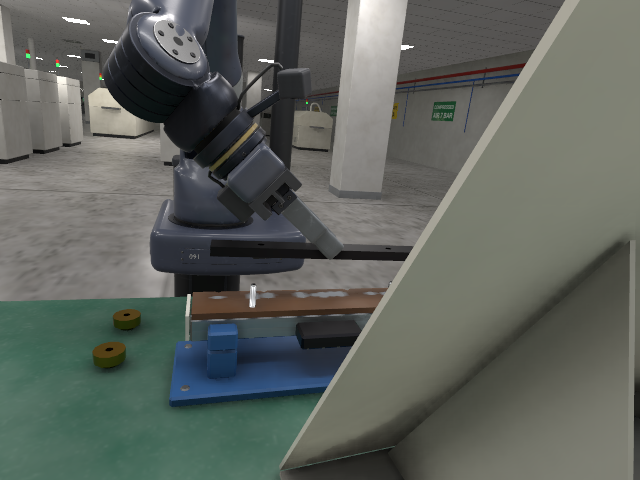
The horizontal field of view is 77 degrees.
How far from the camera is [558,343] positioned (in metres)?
0.167

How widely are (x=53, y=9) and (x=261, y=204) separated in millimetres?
13386

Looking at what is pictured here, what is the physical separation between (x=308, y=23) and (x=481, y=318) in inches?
401.66

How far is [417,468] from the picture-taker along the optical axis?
0.265 metres

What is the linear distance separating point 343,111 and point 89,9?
26.494 feet

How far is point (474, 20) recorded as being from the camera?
24.851 ft

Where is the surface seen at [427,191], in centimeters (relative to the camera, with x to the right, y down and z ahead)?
(208.6, -94.1, 777.4)

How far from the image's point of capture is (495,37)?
868.1 centimetres

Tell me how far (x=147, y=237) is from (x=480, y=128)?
10.263m

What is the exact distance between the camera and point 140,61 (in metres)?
0.308

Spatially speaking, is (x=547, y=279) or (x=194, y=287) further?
(x=194, y=287)

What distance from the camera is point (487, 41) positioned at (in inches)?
358.59

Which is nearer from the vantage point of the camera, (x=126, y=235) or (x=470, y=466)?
(x=470, y=466)

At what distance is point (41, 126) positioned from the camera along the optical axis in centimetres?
749.6

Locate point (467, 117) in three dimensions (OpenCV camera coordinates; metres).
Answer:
(4.308, -3.578, 11.701)

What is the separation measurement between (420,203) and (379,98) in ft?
5.708

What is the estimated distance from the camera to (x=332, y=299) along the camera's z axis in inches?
15.97

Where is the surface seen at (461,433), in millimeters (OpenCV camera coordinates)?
(79, 108, 224)

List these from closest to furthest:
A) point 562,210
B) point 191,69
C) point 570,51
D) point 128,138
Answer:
point 570,51, point 562,210, point 191,69, point 128,138

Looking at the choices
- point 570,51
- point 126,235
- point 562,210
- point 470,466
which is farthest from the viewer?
point 126,235

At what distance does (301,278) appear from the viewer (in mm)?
2882

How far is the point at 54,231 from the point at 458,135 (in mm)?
11335

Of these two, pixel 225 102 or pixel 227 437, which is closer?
pixel 227 437
